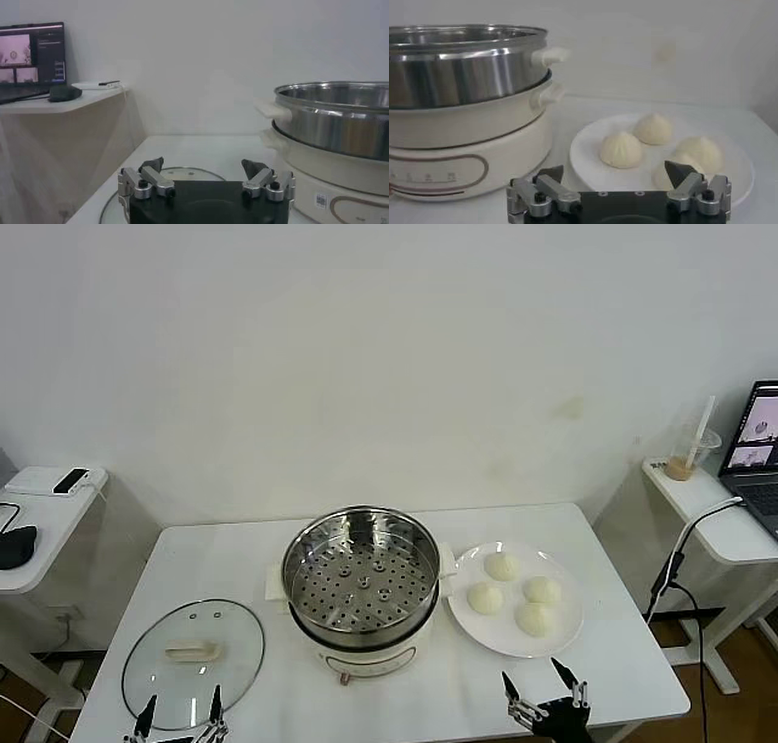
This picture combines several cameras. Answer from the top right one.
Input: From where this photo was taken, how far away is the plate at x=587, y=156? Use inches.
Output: 18.3 inches
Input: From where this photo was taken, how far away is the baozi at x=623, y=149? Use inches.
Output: 17.6 inches
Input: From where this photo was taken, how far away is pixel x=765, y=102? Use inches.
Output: 27.0 inches
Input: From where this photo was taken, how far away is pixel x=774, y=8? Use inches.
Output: 23.4 inches
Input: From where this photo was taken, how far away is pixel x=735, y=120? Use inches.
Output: 24.7 inches
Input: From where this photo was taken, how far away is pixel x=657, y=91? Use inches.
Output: 29.1 inches
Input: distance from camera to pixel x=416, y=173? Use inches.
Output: 13.9 inches
